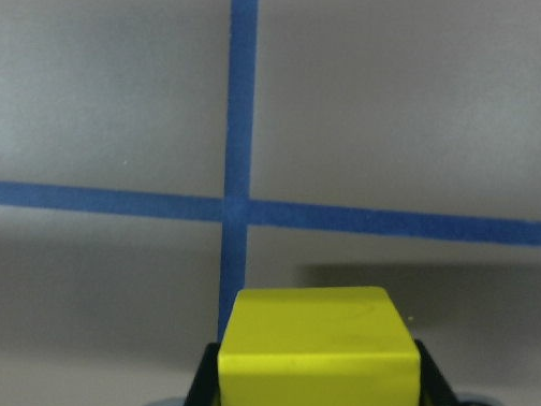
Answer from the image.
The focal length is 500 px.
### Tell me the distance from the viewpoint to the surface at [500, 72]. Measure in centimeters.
18.4 cm

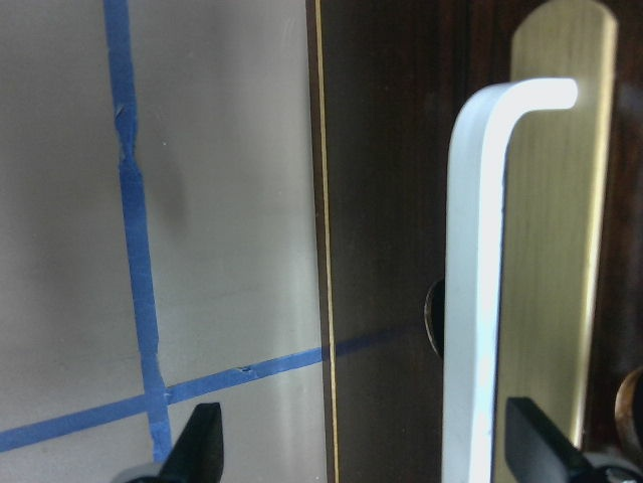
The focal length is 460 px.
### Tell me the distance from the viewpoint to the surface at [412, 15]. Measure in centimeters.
17.2 cm

